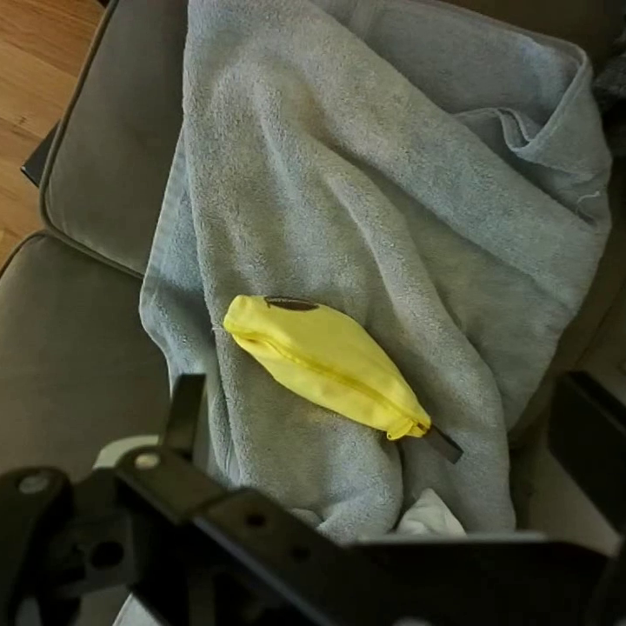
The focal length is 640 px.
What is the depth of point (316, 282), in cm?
58.8
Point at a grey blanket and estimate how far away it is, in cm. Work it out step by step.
Pixel: (387, 188)
Opposite edges: (156, 232), (579, 303)
Size in the image = √((579 − 156)² + (303 − 232)²) = 429 px
Physical size ≈ 38.8 cm
Depth = focal length × physical size / size in the image = 640 × 38.8 / 429 = 57.9 cm
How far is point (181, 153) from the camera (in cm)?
58.4
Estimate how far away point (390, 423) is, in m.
0.562
